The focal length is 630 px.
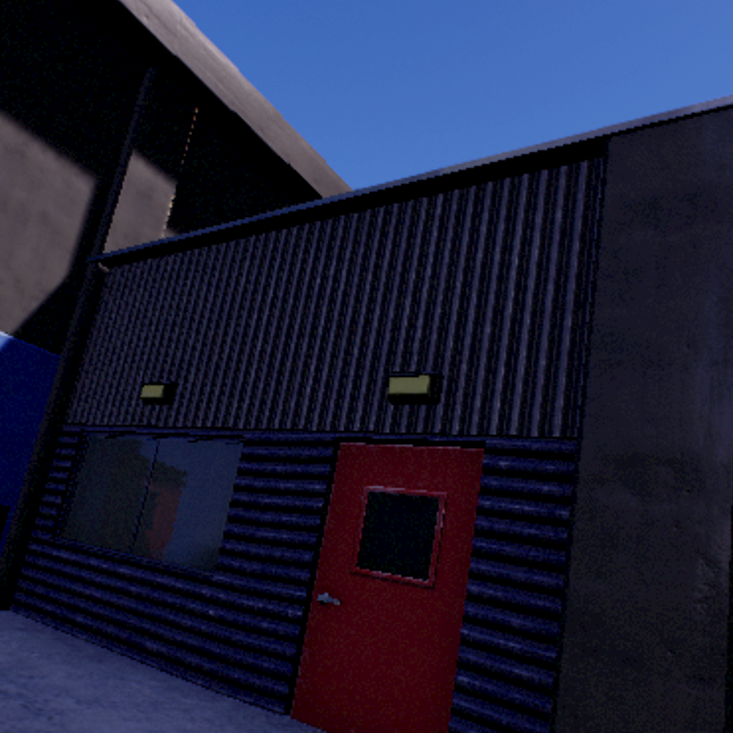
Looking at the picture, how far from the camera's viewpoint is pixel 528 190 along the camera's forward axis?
230 inches

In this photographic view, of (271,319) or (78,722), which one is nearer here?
(78,722)

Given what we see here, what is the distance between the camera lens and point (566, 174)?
5.71 m

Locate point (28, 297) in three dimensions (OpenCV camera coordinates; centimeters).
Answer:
(-468, -94, 850)

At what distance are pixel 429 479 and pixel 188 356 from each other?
3654mm

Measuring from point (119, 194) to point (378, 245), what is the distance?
5.12 m

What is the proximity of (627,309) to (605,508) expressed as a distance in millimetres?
1456

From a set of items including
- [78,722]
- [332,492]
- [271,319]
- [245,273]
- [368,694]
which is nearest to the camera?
[78,722]

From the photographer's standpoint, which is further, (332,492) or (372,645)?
(332,492)

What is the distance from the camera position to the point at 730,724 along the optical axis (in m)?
3.57

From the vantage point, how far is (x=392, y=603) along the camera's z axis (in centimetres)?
517

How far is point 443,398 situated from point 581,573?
1.87 meters

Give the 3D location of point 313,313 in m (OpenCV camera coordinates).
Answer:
(-0.58, -0.55, 6.73)

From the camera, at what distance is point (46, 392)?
862 centimetres

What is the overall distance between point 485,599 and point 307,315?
3.45 metres

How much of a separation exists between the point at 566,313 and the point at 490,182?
5.27 feet

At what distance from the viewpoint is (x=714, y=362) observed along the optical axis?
4.32 metres

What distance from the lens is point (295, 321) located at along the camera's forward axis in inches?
269

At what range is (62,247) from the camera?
29.4 feet

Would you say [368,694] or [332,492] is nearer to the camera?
[368,694]

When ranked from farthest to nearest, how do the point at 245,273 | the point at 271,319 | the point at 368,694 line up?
the point at 245,273 > the point at 271,319 > the point at 368,694

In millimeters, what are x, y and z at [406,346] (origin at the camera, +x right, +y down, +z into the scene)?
(349, -165, 5937)

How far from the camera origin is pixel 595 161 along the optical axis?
5602 mm
